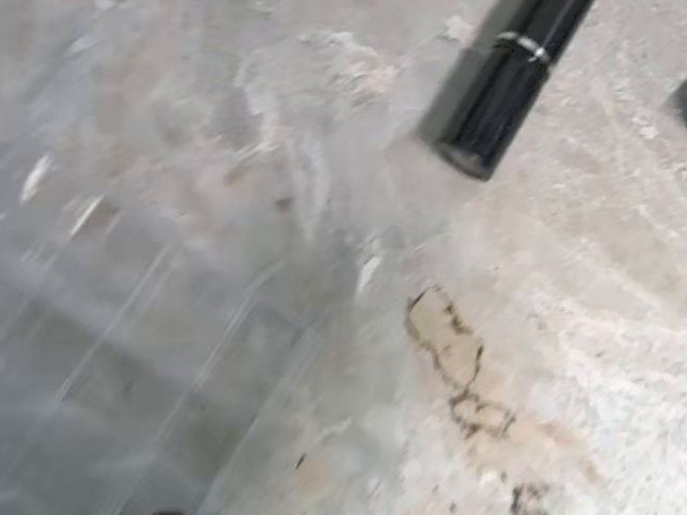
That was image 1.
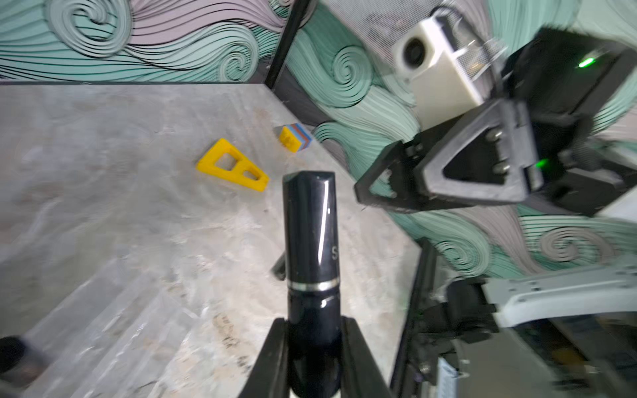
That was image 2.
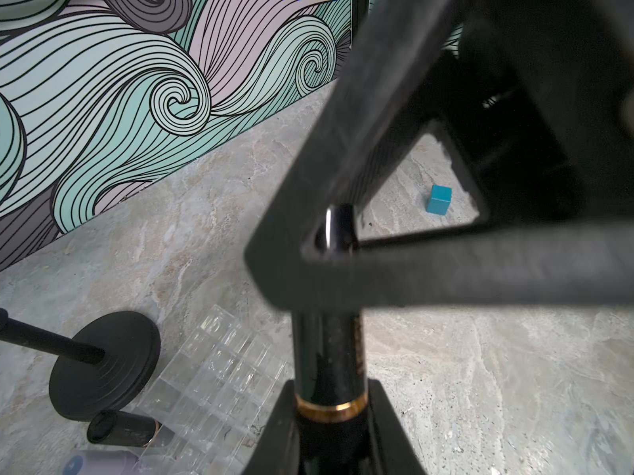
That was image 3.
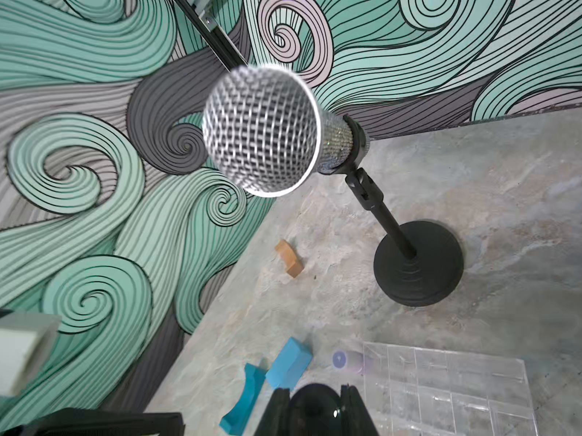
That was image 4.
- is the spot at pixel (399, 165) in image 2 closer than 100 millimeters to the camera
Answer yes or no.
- No.
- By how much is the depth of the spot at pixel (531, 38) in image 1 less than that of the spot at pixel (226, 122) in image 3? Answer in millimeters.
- 384 millimeters.
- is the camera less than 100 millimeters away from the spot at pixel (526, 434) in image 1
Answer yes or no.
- No.
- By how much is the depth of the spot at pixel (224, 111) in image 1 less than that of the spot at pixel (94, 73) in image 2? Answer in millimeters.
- 182 millimeters.
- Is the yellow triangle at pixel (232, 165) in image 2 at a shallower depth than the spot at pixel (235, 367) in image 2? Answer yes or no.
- No.
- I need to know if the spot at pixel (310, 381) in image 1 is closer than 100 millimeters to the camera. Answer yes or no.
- No.
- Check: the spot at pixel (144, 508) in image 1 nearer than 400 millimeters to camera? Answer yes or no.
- Yes.
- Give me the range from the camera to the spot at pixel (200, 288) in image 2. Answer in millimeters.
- 307 millimeters.
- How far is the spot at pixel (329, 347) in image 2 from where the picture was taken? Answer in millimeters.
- 77 millimeters.
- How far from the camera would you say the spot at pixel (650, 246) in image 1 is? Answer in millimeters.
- 214 millimeters.
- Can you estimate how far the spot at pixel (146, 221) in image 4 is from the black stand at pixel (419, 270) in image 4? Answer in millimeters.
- 480 millimeters.
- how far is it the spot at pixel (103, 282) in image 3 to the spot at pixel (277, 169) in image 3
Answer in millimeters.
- 310 millimeters.
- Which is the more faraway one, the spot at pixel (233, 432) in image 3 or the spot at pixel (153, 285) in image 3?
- The spot at pixel (153, 285) in image 3.
